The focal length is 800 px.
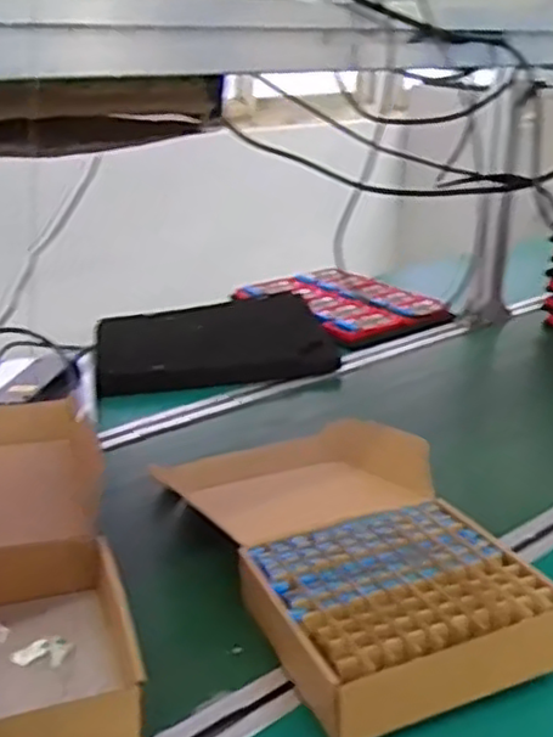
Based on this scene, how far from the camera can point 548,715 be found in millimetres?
578

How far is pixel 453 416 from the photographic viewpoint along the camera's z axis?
4.019 ft

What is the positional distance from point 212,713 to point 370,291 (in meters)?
1.02

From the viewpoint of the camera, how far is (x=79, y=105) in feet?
1.43

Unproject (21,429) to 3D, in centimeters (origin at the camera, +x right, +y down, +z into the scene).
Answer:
(-27.2, 6.6, 86.1)

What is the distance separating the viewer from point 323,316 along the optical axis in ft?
4.33

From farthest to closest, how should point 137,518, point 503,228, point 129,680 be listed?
point 503,228
point 137,518
point 129,680

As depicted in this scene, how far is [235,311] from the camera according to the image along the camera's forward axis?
133.6 cm

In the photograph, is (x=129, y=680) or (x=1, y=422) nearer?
(x=129, y=680)

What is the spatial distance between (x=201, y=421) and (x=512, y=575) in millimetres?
505

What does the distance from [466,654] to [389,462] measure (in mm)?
254

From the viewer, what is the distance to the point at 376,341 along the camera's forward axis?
4.160 ft

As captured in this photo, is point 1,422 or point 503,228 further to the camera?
point 503,228

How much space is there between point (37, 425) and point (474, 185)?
0.53 metres

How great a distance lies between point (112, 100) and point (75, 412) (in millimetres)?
490

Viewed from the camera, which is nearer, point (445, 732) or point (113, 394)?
point (445, 732)

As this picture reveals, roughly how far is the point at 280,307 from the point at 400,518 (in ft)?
2.16

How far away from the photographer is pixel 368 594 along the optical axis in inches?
24.15

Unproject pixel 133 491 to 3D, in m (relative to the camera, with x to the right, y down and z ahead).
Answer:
(-0.154, 0.133, 0.868)

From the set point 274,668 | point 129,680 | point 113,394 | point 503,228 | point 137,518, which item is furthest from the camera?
point 503,228

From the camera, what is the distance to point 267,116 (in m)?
2.82

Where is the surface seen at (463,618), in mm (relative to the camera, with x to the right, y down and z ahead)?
(135, 180, 575)

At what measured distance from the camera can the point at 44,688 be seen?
1.998 feet
